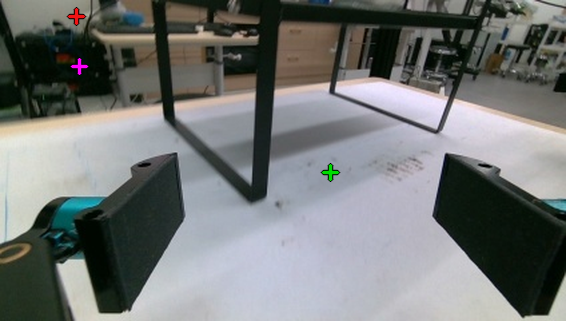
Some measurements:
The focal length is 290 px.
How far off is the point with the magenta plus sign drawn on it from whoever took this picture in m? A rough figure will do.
2.2 m
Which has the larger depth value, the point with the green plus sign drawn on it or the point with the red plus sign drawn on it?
The point with the red plus sign drawn on it
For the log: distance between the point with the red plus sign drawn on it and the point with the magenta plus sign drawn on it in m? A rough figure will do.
0.6 m
